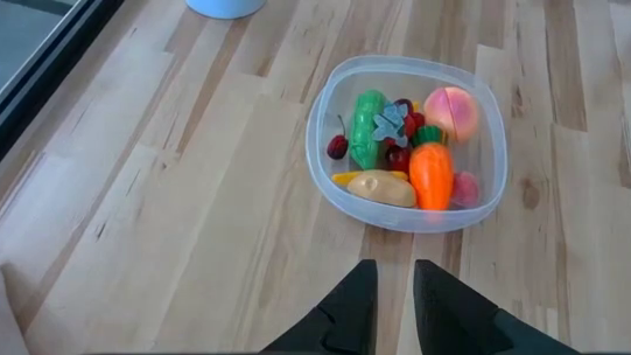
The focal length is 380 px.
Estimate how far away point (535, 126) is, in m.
0.408
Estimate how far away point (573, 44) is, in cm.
48.1
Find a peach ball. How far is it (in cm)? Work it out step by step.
Location: (451, 111)
Edges: (429, 95), (476, 128)
Apparent size = sqrt((476 - 429)^2 + (128 - 95)^2) = 57 px
Real size ≈ 5.3 cm
Distance from the camera = focal length * real size / apparent size = 380 * 5.3 / 57 = 35.3 cm
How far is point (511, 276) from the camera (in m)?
0.327
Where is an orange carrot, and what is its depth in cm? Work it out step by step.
Location: (430, 165)
Edges: (409, 176), (453, 176)
Apparent size = 453 - 409 = 44 px
Real size ≈ 3.6 cm
Distance from the camera = focal length * real size / apparent size = 380 * 3.6 / 44 = 31.1 cm
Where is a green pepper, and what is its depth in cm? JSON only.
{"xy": [371, 99], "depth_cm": 34.9}
